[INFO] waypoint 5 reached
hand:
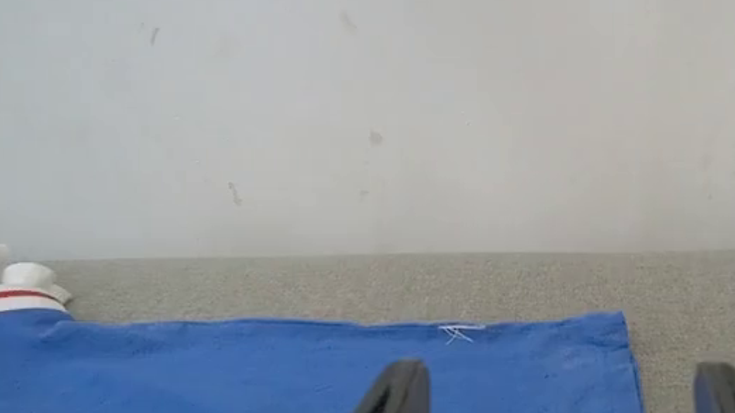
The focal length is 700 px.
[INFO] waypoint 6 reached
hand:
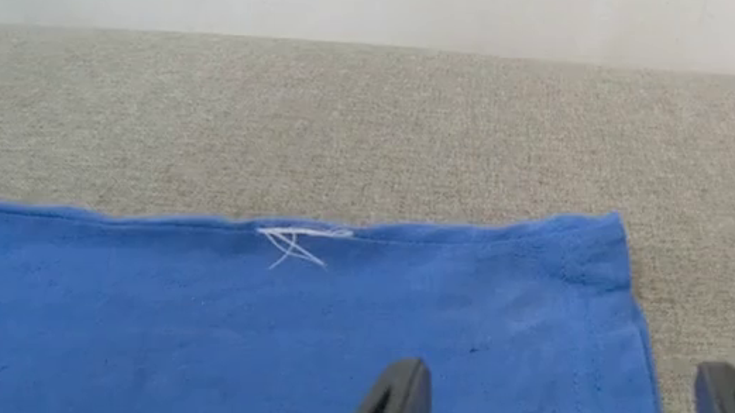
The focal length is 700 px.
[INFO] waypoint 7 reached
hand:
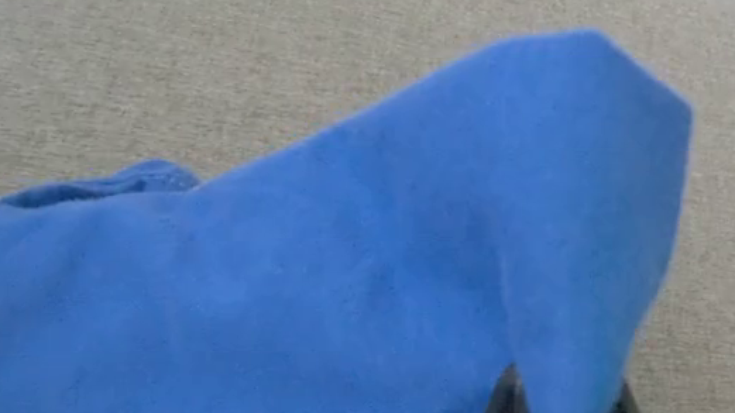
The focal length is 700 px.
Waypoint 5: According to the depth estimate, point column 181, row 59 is 59.4 cm from the camera.
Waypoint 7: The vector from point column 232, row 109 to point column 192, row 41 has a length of 3.9 cm.
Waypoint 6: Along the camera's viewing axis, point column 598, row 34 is 45.1 cm out.
